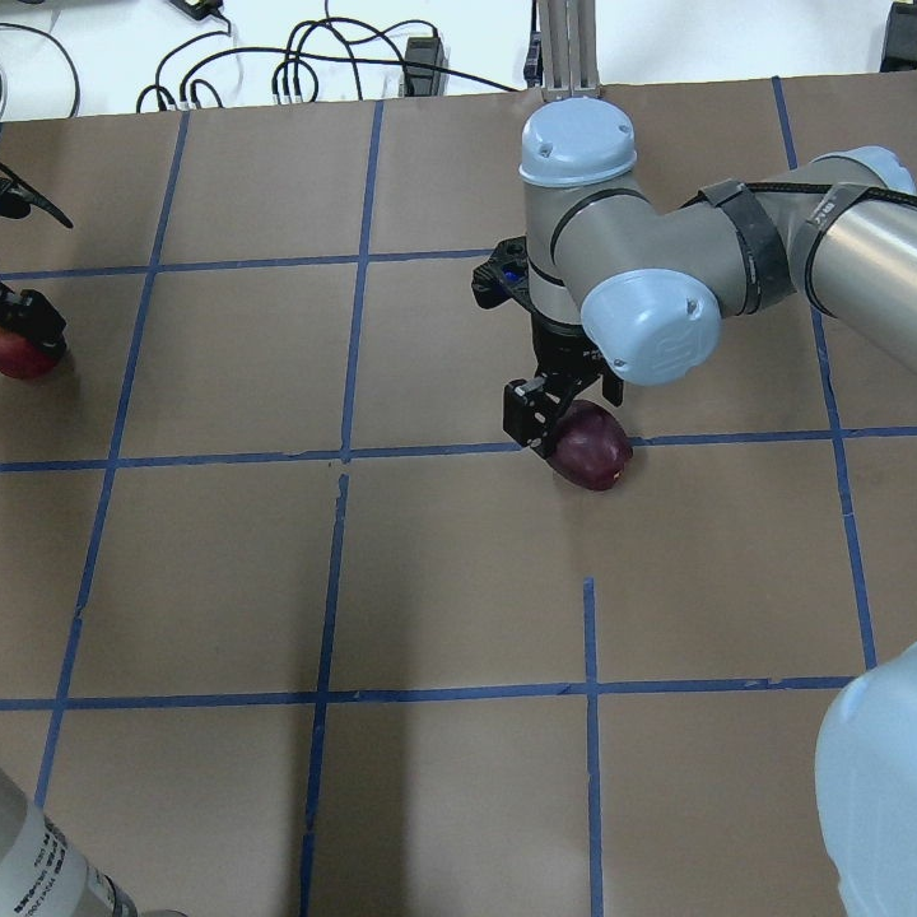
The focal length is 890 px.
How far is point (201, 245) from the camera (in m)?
1.012
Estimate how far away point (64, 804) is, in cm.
77.0
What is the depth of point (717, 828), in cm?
73.4
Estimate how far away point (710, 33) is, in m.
1.216
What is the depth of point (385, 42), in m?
1.217
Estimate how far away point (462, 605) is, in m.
0.825
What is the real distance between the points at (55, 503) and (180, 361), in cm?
18.9
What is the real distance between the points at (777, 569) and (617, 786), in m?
0.243
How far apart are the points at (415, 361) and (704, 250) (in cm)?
47.2
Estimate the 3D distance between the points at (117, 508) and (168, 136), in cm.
49.2
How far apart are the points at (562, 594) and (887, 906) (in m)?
0.573
